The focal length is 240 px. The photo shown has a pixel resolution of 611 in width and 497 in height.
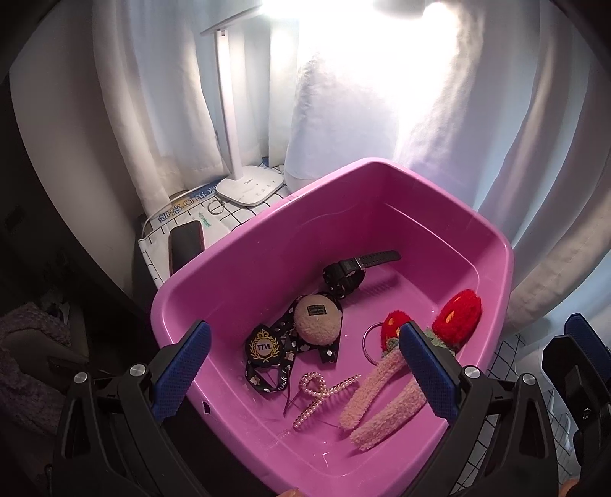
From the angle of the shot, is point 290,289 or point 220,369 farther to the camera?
point 290,289

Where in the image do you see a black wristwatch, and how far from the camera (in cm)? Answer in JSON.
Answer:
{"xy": [346, 273], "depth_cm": 33.1}

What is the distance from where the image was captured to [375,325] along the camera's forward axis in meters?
0.346

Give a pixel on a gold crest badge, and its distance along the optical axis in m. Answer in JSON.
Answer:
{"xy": [264, 346], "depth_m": 0.316}

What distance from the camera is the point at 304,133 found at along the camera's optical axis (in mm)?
381

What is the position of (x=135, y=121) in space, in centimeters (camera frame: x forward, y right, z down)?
(31.8, -33.7, -26.4)

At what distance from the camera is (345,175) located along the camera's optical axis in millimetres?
283

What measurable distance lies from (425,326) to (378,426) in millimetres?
224

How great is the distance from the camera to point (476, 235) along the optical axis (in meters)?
0.254

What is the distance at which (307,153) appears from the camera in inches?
16.31

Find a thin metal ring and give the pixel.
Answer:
(367,340)

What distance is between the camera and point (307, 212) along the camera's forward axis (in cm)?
27.1

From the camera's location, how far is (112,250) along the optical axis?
48.7 centimetres

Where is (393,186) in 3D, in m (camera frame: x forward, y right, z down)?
(0.317, 0.128, -0.100)

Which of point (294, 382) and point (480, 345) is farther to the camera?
point (294, 382)

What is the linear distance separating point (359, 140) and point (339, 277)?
261 mm

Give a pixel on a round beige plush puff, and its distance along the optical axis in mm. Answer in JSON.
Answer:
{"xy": [318, 319], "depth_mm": 303}

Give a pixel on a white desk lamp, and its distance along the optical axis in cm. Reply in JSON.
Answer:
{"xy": [250, 187], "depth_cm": 53.0}

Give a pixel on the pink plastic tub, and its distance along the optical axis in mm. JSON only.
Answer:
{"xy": [493, 245], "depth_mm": 237}

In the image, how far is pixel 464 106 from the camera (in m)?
0.188

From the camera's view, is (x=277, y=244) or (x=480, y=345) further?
(x=277, y=244)

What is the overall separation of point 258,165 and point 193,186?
0.624ft

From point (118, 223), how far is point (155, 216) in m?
0.120
